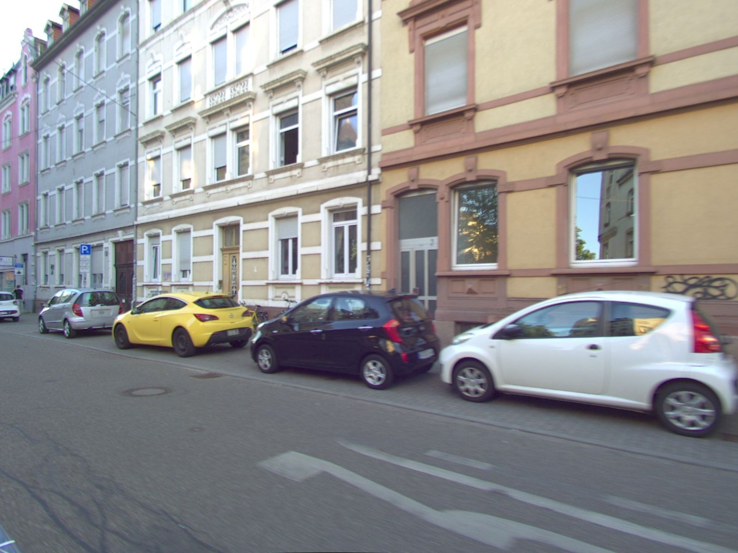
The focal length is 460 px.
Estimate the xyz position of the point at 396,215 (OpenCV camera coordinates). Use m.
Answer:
(0.70, -1.57, 12.25)

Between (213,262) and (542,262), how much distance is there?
1163 centimetres

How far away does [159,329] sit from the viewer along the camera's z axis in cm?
1058

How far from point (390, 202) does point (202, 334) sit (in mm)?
5725

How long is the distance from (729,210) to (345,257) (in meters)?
8.50

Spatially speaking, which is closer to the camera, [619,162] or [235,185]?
[619,162]

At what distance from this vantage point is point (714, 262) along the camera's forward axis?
829 cm

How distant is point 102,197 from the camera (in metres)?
22.9

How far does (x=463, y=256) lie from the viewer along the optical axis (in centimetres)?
1201

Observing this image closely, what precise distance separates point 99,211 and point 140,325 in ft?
50.3

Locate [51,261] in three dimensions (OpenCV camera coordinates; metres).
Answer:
(-19.35, -0.91, 26.63)

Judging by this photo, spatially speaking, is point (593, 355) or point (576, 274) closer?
point (593, 355)

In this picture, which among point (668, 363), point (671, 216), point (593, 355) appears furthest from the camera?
point (671, 216)

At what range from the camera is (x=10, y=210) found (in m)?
31.6

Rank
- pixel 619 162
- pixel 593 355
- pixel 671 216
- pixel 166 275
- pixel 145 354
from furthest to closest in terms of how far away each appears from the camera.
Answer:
pixel 166 275, pixel 145 354, pixel 619 162, pixel 671 216, pixel 593 355

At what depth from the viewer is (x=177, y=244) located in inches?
729

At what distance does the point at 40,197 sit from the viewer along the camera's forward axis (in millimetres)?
28022

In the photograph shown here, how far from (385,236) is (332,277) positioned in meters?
2.29

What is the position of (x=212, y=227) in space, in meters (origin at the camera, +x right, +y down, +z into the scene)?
(-5.86, -1.78, 16.82)

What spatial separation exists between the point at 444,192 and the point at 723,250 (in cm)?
535

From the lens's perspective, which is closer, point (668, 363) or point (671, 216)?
point (668, 363)

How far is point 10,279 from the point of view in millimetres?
31562

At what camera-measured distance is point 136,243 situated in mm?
20259
